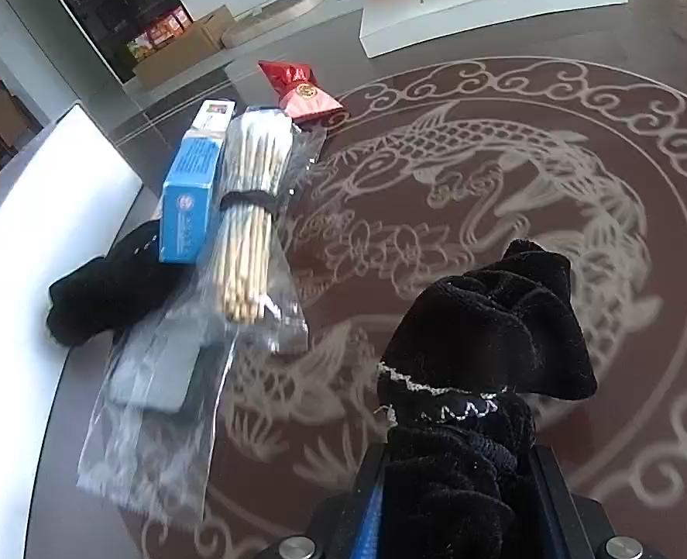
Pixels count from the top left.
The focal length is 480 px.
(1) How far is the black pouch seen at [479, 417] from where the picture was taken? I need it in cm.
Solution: 10.0 cm
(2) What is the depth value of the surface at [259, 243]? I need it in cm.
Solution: 20.7 cm
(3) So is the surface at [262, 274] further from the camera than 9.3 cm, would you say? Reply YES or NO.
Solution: YES
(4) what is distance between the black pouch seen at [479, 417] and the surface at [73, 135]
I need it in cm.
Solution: 37.0 cm
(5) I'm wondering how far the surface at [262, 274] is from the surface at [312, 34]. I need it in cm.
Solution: 34.7 cm
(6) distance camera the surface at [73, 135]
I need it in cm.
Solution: 32.7 cm
